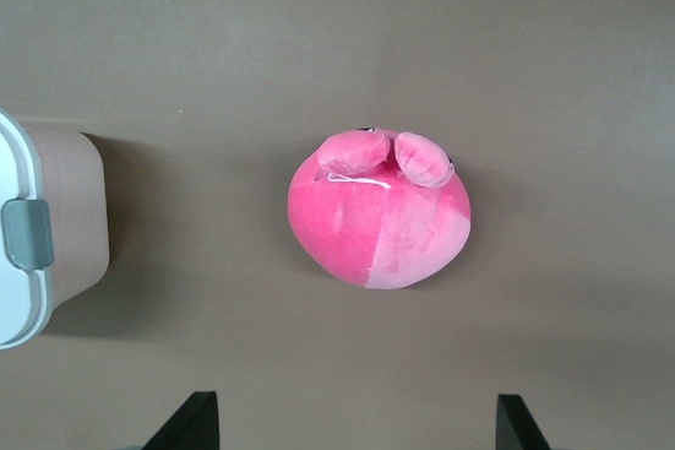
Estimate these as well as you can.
Question: An arrow drawn on the photo from the toy to the lid points which way horizontally, right or left?
Answer: left

Question: If the two objects switched spots, which would shift right in the camera's view, the toy or the lid?
Answer: the lid

